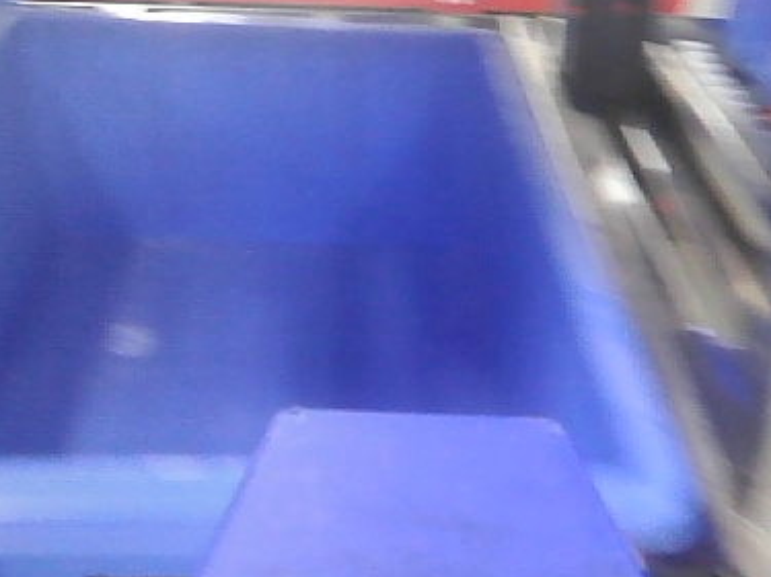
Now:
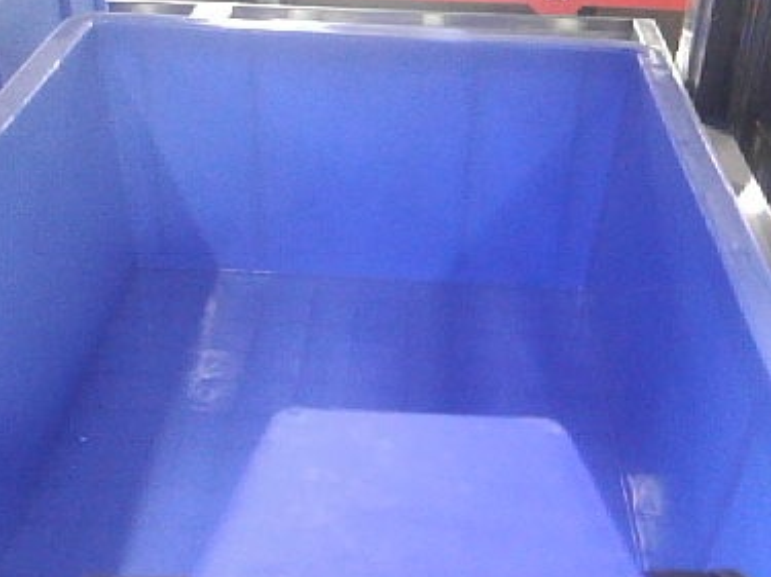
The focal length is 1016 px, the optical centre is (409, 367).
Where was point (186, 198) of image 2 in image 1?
[100, 174]
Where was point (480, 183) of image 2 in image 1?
[364, 156]
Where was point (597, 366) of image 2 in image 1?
[469, 311]
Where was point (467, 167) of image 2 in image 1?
[352, 142]
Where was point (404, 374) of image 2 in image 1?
[300, 322]
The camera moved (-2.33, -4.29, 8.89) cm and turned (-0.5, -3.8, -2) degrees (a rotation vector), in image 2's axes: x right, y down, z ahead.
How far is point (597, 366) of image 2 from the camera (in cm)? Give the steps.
In image 1: (469, 311)
Lens distortion: small
With the camera's turn undone = (469, 311) rotated by (0.5, 3.8, 2) degrees = (539, 305)
Disparity in y = 305 - 366 = -61 px
Pixels from centre = 305 - 367 = -62 px
Depth = (focal length * move down - pixels from centre * move ahead) / disparity = (1016 * (-4.29) - (-62) * 8.89) / (-61) = (-4358.64 - (-551.18)) / (-61) = -3807.46 / (-61) = 62.4 cm
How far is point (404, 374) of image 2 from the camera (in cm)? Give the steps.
In image 1: (300, 322)
Lens distortion: small
With the camera's turn undone = (300, 322) rotated by (0.5, 3.8, 2) degrees = (370, 311)
Disparity in y = 311 - 374 = -63 px
Pixels from centre = 311 - 367 = -56 px
Depth = (focal length * move down - pixels from centre * move ahead) / disparity = (1016 * (-4.29) - (-56) * 8.89) / (-63) = (-4358.64 - (-497.84)) / (-63) = -3860.8 / (-63) = 61.3 cm
